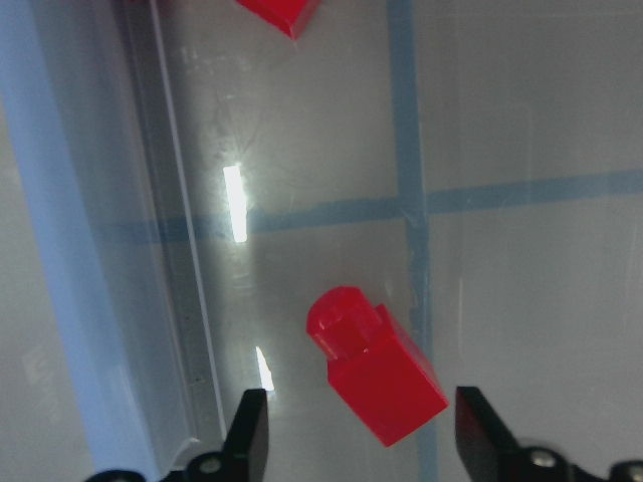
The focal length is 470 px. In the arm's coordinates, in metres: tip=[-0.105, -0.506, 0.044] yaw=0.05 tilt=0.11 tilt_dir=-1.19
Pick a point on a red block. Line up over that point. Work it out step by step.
Red block: at (378, 368)
Going straight down, the gripper lands at: (356, 388)
Offset right in the image: about 0.008 m
Offset up in the image: about 0.007 m
Image right, in the arm's axes = (cos(yaw), sin(yaw)) = (cos(0.05), sin(0.05)) = (0.999, 0.050)
Image up, in the arm's axes = (-sin(yaw), cos(yaw)) = (-0.050, 0.999)
Move = offset right * image right + offset up * image up = 0.008 * (0.999, 0.050) + 0.007 * (-0.050, 0.999) = (0.008, 0.007) m
New position = tip + move = (-0.105, -0.506) + (0.008, 0.007) = (-0.097, -0.499) m
Length of the move = sqrt(0.008^2 + 0.007^2) = 0.011 m
Lined up before moving (within 0.02 m)? 0.011 < 0.02, so yes
